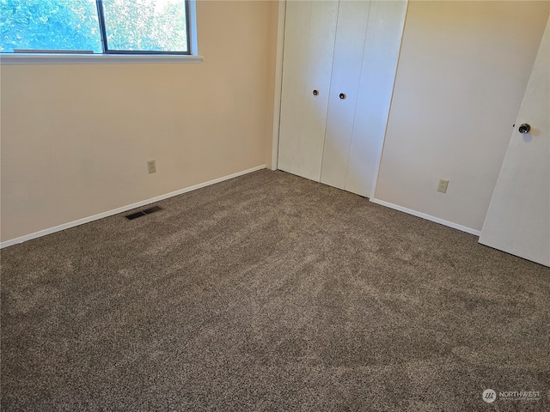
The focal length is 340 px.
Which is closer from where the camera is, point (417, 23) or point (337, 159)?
point (417, 23)

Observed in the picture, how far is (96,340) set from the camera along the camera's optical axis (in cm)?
160

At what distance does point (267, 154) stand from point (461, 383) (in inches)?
118

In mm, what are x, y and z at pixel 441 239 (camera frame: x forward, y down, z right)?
(2648, 262, 1284)

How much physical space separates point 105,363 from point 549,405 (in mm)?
1869

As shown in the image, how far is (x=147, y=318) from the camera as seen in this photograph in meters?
1.75

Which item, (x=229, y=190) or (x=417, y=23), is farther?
(x=229, y=190)

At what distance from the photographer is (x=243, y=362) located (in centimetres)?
153

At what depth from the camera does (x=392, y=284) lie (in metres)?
2.10

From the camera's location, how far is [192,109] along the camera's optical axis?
306cm

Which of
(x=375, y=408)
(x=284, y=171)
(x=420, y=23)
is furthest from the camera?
(x=284, y=171)

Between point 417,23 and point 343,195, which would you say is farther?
point 343,195

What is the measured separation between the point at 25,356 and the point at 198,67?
242 centimetres

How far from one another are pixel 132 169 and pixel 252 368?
197 cm

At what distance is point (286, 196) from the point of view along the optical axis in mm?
3273

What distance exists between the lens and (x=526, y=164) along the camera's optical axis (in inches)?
89.7

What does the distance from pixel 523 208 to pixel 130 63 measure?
2.98 m

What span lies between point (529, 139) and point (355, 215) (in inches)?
51.9

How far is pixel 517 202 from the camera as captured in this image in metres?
2.37

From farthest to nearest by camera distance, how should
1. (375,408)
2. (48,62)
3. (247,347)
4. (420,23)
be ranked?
(420,23), (48,62), (247,347), (375,408)

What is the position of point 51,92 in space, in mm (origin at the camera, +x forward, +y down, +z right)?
(2219, -736, -1442)

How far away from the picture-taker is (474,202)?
106 inches

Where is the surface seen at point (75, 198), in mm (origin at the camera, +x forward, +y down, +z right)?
(2533, -54, -1475)
